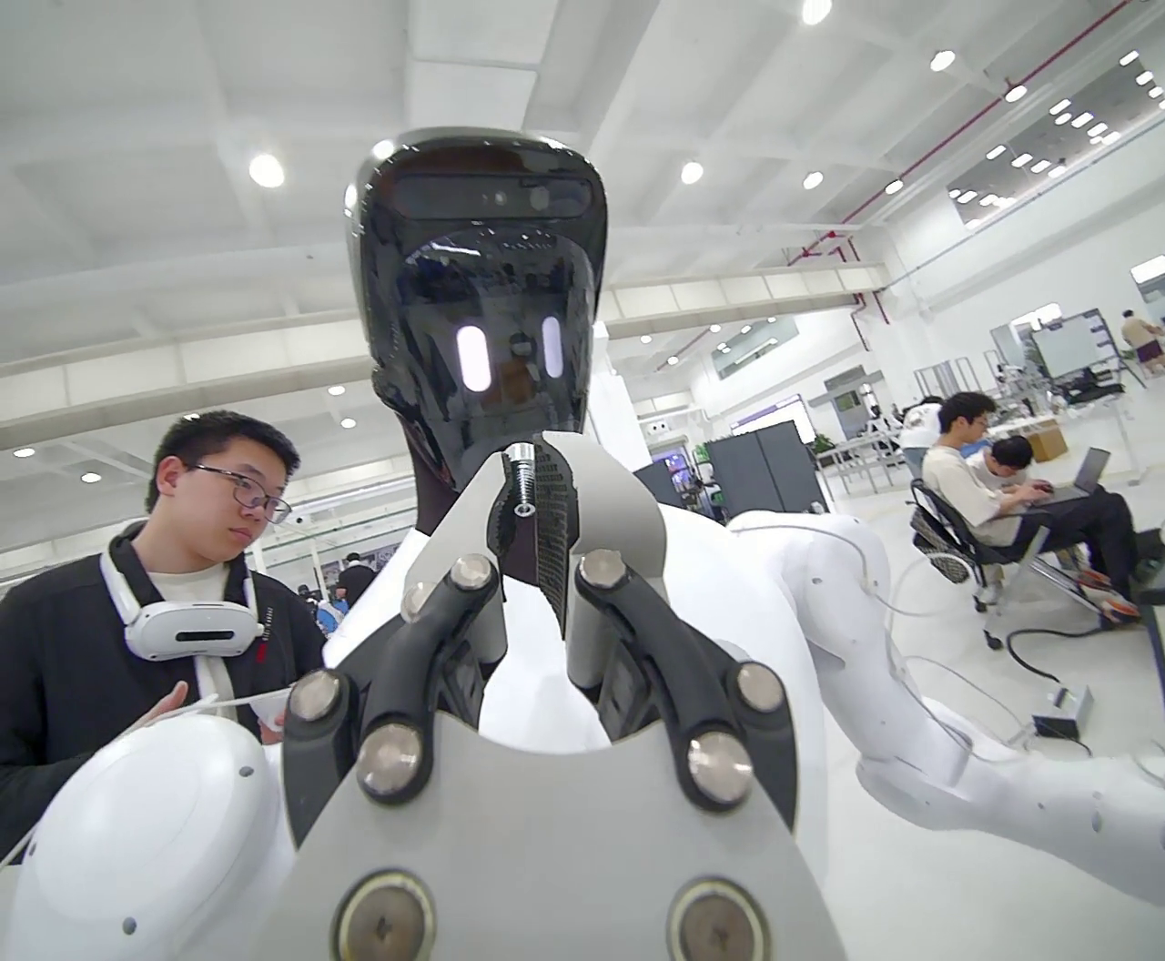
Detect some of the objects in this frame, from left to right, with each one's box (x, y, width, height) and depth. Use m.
dark gray partition: [707, 422, 119, 94], 4.014 m
black office chair: [911, 480, 196, 170], 1.779 m

